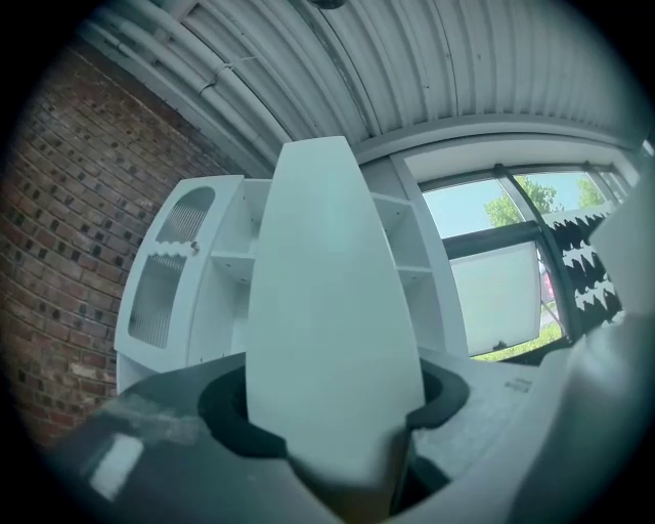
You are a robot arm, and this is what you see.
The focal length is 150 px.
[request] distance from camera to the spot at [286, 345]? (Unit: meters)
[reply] around 0.064 m
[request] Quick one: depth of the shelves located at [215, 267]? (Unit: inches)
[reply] around 14.8 in
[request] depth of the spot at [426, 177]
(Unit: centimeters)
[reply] around 110.5 cm
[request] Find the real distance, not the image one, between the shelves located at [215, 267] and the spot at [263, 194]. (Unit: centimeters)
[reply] around 32.5 cm
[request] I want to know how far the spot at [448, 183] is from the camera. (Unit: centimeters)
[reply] around 104.3 cm
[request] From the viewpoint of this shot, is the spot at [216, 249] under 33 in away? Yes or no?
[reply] yes
